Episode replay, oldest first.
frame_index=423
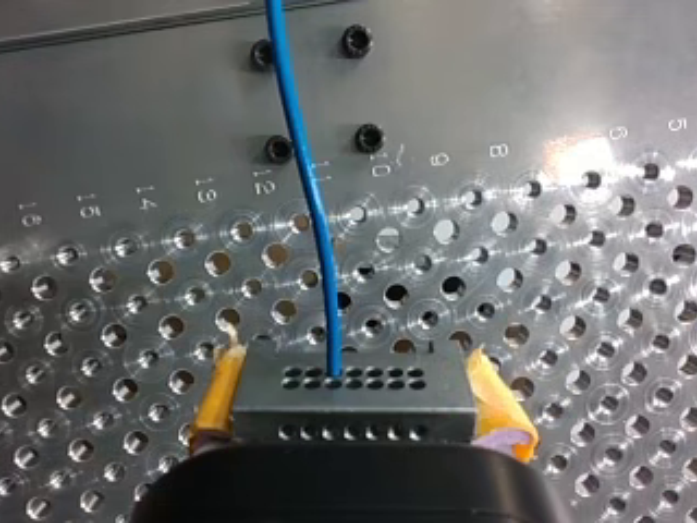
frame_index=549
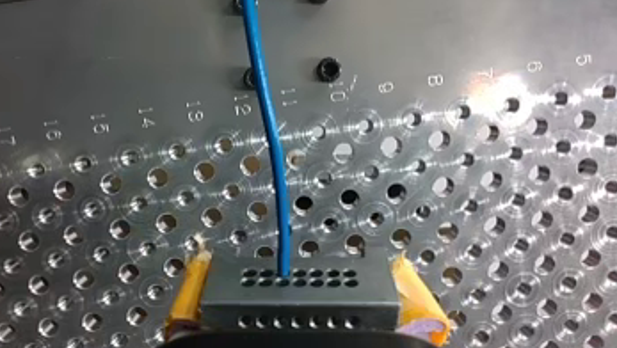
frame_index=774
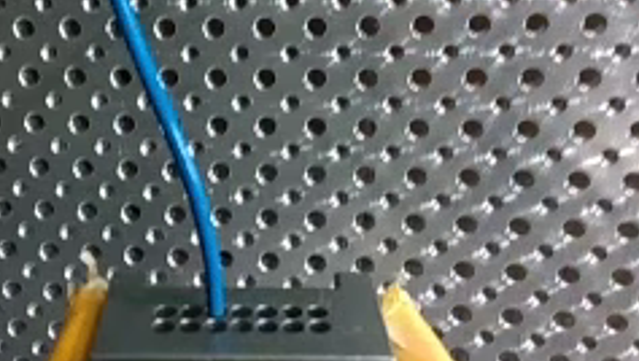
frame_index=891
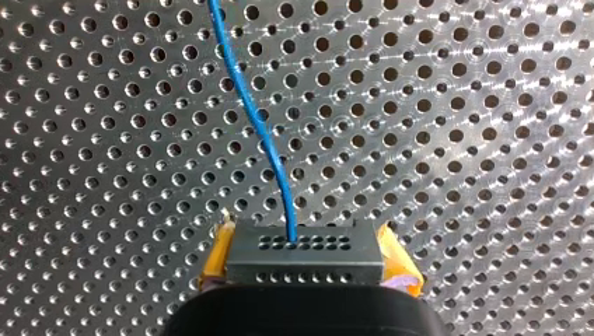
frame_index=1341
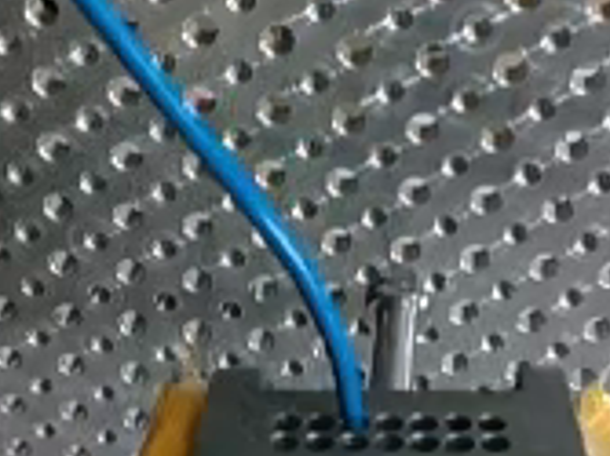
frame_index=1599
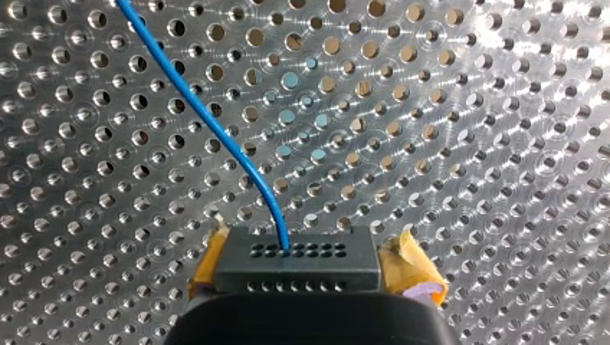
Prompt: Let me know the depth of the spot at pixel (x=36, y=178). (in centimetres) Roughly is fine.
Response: The depth is 25 centimeters.

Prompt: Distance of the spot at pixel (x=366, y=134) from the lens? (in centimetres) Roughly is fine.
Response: 24 centimeters.

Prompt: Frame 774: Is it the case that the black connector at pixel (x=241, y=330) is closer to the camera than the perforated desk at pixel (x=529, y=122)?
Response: Yes

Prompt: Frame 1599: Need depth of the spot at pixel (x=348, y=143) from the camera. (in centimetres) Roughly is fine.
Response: The depth is 24 centimeters.

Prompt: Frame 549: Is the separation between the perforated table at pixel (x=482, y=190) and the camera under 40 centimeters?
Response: Yes

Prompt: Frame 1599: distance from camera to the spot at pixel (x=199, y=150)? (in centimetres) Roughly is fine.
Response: About 24 centimeters from the camera.

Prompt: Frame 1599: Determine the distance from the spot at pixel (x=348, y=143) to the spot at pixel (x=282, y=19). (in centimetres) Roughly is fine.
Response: approx 7 centimeters

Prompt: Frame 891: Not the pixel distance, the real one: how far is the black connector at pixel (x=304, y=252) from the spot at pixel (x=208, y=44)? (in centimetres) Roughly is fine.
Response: 18 centimeters or so.

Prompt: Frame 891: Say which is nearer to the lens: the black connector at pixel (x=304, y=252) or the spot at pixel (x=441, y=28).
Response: The nearer one is the black connector at pixel (x=304, y=252).

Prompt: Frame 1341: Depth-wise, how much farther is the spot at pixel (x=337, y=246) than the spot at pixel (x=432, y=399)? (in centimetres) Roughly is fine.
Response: Looks like 20 centimeters.

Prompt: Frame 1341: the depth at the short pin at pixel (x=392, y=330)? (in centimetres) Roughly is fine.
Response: About 31 centimeters.

